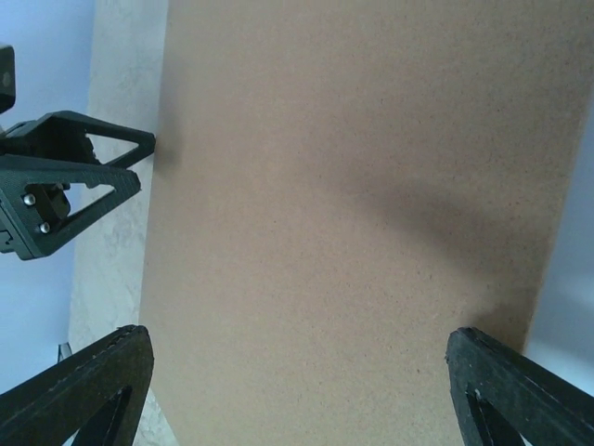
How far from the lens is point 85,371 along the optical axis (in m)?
0.068

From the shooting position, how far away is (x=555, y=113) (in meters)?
0.104

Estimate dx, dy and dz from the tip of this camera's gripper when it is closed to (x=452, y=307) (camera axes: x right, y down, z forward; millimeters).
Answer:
(53, -4, 30)

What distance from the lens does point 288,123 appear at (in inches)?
7.47

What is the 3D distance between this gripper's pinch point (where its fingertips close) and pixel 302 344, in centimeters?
8.9

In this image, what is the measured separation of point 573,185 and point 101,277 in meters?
0.471

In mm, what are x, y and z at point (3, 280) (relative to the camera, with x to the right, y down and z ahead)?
(-451, 90, 551)

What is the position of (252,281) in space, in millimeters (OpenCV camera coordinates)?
(-26, 35, 211)

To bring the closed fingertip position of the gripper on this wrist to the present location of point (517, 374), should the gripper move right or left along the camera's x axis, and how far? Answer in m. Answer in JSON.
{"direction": "right", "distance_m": 0.040}

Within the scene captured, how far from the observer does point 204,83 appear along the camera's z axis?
255 millimetres

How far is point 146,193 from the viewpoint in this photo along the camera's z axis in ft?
1.097

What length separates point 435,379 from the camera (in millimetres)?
129

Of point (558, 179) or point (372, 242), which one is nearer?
point (558, 179)

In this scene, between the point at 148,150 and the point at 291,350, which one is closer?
the point at 291,350

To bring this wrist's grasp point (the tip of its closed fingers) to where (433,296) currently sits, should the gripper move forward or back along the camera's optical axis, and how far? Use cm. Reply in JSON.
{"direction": "forward", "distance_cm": 3.5}

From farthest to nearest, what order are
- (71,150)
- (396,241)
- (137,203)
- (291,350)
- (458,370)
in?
(137,203) > (71,150) > (291,350) > (396,241) > (458,370)

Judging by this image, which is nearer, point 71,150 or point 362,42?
point 362,42

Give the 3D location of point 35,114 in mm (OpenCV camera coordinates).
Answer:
(-370, -150, 509)

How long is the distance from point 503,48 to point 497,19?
0.010 metres

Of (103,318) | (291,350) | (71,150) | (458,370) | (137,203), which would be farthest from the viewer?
(103,318)

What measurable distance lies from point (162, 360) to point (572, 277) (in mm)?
298

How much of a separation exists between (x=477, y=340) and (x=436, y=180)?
0.065 metres

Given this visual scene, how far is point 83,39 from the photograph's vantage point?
1.690ft

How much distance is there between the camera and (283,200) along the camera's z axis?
192 millimetres

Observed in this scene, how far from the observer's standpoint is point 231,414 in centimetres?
22.6

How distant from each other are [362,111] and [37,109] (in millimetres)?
542

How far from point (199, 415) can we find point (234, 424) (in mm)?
47
